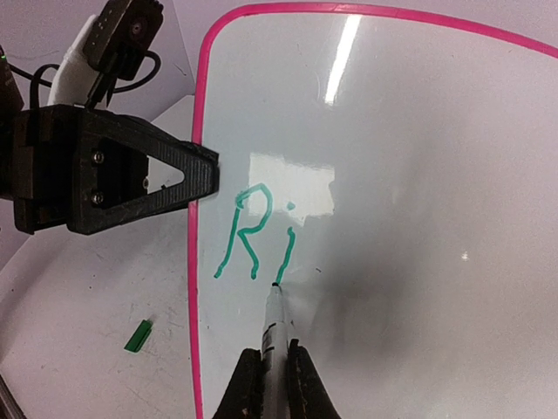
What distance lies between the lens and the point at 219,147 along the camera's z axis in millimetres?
139

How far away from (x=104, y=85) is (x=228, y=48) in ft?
0.286

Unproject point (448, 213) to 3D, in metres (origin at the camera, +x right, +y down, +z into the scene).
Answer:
(0.075, 0.001, 0.114)

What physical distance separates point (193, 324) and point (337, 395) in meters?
0.091

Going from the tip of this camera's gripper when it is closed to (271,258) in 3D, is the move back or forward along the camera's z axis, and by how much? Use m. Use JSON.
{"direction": "forward", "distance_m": 0.042}

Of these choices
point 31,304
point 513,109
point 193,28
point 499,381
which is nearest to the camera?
point 513,109

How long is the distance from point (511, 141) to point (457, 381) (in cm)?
12.9

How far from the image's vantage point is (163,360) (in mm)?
286

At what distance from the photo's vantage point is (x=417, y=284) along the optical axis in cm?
12.3

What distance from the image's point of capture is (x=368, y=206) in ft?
0.398

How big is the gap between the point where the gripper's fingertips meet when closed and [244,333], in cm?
5.8

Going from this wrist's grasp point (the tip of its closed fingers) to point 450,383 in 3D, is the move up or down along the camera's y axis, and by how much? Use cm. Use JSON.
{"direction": "down", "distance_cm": 4.6}

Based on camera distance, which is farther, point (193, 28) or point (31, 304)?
point (193, 28)

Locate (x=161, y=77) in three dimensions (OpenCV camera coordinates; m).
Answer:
(-0.287, -0.347, 0.697)

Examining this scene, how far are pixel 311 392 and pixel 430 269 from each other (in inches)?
3.26

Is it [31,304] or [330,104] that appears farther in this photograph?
[31,304]

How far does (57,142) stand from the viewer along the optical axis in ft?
0.411

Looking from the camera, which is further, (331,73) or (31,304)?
(31,304)

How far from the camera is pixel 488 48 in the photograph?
3.66 inches

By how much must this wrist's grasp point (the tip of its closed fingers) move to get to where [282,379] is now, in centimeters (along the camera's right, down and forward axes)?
(0.0, -0.5, -1.9)

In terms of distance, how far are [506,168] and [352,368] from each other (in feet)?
0.403

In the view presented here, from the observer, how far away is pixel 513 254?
0.359 feet

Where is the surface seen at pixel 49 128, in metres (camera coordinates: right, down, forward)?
(-0.111, -0.041, 0.119)

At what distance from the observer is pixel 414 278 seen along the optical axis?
0.123 metres

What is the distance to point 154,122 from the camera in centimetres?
67.3

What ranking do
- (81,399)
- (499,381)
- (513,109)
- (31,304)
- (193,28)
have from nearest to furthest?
1. (513,109)
2. (499,381)
3. (81,399)
4. (31,304)
5. (193,28)

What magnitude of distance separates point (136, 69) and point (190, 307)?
0.487 ft
